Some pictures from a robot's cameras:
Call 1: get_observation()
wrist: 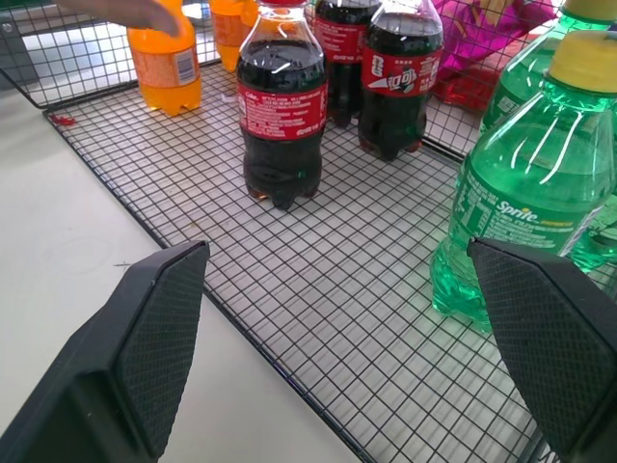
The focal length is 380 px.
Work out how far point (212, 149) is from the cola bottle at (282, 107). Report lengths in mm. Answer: About 143 mm, straight-line.
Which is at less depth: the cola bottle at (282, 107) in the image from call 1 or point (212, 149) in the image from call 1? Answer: The cola bottle at (282, 107) in the image from call 1 is the nearer one.
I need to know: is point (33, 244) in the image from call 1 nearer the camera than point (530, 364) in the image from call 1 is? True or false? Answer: False
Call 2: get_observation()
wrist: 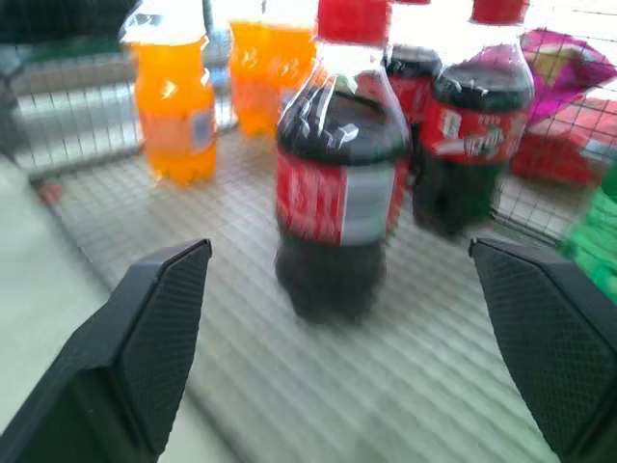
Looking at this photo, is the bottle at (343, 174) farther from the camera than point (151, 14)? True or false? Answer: False
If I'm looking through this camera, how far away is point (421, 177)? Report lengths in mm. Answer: Point (421, 177) sits about 272 mm away.
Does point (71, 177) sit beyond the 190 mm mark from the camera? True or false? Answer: True
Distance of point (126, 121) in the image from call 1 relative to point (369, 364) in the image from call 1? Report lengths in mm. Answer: About 349 mm.
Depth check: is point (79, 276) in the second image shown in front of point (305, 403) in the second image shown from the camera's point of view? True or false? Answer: False
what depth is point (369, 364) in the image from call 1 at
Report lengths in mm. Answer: Roughly 226 mm.
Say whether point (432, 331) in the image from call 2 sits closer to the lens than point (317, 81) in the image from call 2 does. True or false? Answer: False
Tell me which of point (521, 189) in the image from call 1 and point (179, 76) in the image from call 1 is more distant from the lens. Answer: Point (179, 76) in the image from call 1 lies farther out.
